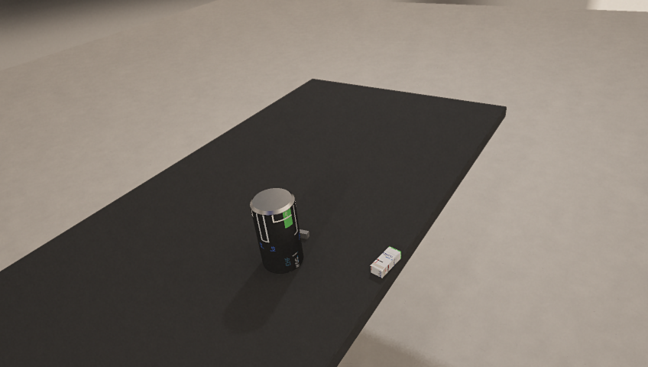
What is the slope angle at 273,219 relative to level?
90 deg
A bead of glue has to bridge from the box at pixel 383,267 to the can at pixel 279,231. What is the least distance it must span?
109 millimetres
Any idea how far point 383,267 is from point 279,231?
164 millimetres
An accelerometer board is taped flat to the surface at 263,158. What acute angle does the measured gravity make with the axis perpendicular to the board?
0 deg
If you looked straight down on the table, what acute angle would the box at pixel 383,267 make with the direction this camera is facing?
43 deg
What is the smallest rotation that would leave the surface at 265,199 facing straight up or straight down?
0 deg
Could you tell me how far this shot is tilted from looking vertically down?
57 deg
